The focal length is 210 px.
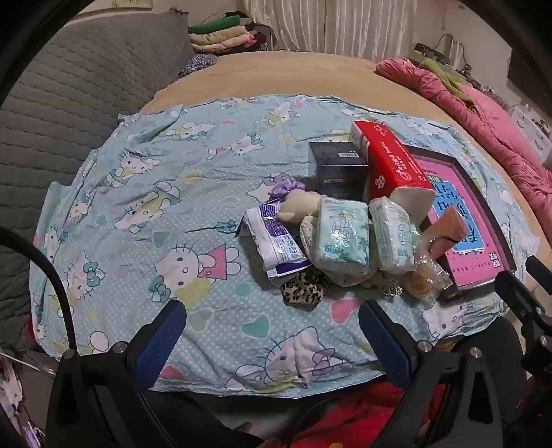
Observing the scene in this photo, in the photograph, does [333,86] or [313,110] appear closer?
[313,110]

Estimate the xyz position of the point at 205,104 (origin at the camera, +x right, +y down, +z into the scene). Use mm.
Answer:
(-204, -408, 516)

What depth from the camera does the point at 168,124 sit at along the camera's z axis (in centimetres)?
44.9

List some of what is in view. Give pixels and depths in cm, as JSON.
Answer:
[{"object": "bedspread", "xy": [138, 193], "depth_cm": 31.5}]

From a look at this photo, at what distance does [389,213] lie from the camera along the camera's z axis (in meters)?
0.192

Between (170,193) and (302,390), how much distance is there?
1.144 ft

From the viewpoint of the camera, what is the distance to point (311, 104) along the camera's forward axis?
0.498 metres

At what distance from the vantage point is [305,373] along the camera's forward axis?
196mm

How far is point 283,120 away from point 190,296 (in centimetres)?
43.4

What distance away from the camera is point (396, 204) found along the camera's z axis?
0.671 feet

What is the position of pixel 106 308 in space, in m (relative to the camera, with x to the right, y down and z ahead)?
(-0.221, 0.089, 0.204)

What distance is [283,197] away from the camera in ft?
0.924

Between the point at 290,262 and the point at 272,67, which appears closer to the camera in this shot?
the point at 290,262

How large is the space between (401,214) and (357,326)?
0.131m

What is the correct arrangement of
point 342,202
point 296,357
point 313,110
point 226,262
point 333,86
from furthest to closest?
point 333,86 > point 313,110 > point 226,262 > point 342,202 > point 296,357

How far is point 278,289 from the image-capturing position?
22.8cm

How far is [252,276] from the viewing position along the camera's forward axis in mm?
236

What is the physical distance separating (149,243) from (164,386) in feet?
0.631
